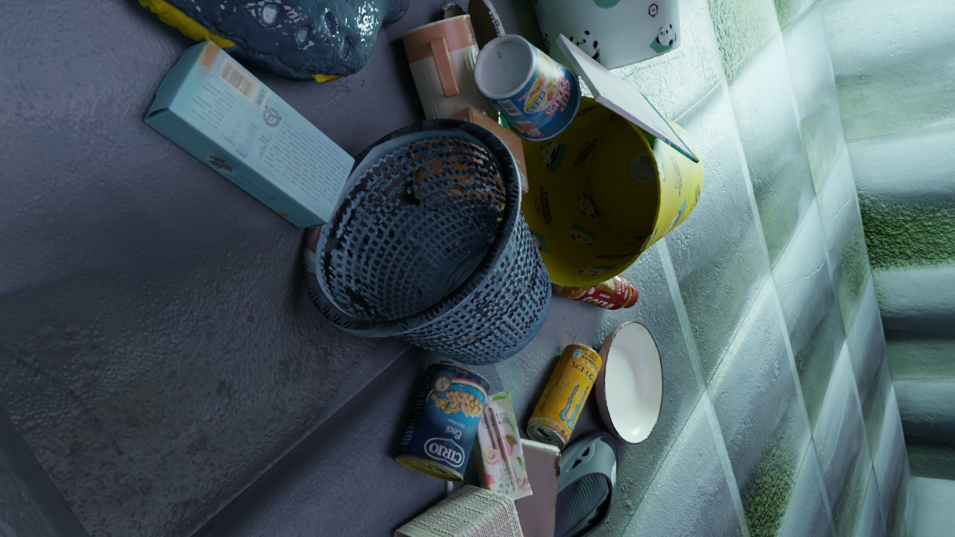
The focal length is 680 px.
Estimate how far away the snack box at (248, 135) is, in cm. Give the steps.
Opposite edges: (164, 77), (339, 196)
Physical size ~ 18.8 cm
Apparent size = sqrt((339 - 164)**2 + (196 - 77)**2) = 212 px
Distance from the camera = focal length * physical size / apparent size = 680 * 18.8 / 212 = 60.3 cm
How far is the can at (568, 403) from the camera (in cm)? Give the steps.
Opposite edges: (587, 345), (543, 442)
Physical size ~ 14.6 cm
Apparent size = sqrt((587 - 543)**2 + (442 - 345)**2) = 107 px
Distance from the camera = focal length * physical size / apparent size = 680 * 14.6 / 107 = 92.8 cm
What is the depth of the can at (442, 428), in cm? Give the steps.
Opposite edges: (458, 366), (425, 474)
Physical size ~ 12.4 cm
Apparent size = sqrt((458 - 425)**2 + (474 - 366)**2) = 113 px
Distance from the camera = focal length * physical size / apparent size = 680 * 12.4 / 113 = 74.6 cm
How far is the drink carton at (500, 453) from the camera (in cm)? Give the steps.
Opposite edges: (490, 395), (514, 500)
Physical size ~ 12.6 cm
Apparent size = sqrt((514 - 490)**2 + (500 - 395)**2) = 108 px
Distance from the camera = focal length * physical size / apparent size = 680 * 12.6 / 108 = 79.3 cm
